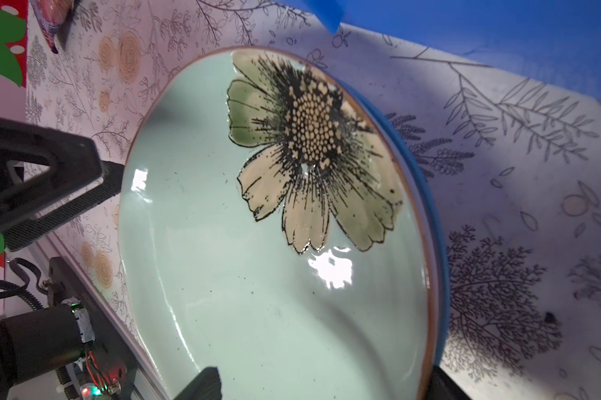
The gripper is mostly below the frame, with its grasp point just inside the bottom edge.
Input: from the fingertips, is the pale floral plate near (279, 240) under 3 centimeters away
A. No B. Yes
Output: A. No
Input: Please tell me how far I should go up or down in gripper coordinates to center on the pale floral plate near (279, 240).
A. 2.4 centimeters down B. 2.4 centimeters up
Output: B. 2.4 centimeters up
